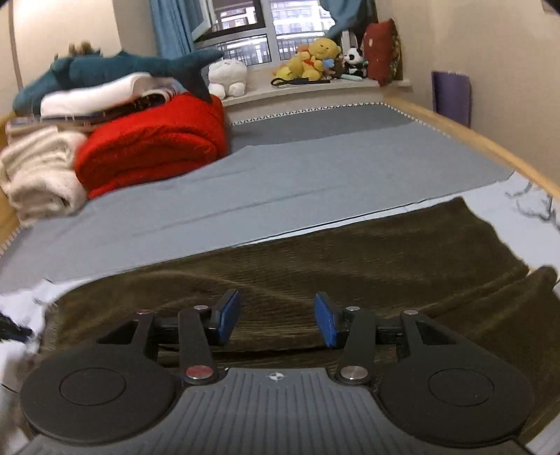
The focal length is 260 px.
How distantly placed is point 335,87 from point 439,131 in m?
0.622

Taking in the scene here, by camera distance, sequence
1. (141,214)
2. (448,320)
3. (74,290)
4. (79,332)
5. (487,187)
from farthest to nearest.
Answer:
(141,214) → (487,187) → (74,290) → (79,332) → (448,320)

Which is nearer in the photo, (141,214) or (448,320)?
(448,320)

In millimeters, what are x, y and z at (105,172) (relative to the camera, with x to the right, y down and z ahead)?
(-626, -232, 789)

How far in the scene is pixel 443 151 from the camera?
2.250ft

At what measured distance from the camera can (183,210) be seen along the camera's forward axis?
645 mm

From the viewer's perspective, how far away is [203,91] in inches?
34.86

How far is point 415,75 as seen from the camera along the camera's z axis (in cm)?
111.3

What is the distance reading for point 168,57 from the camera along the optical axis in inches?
55.82

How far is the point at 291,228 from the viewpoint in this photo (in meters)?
0.522

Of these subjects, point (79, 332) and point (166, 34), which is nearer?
point (79, 332)

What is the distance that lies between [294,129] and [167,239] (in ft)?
2.368

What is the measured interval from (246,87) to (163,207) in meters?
0.965

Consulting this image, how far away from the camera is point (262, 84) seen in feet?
4.814

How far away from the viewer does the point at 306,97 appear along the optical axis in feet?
3.984

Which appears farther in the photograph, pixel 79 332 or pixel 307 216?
pixel 307 216

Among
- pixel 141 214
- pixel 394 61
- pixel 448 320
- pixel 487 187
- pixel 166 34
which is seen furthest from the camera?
pixel 166 34

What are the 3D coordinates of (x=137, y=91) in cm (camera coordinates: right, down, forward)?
(-50.5, -52.6, 74.4)

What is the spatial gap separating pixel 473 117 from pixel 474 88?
160mm

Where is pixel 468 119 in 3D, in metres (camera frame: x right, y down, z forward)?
(1.000, -0.607, 0.992)

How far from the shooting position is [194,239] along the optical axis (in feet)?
1.799

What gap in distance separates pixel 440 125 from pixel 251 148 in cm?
74.8

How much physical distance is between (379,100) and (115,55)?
1.347 metres
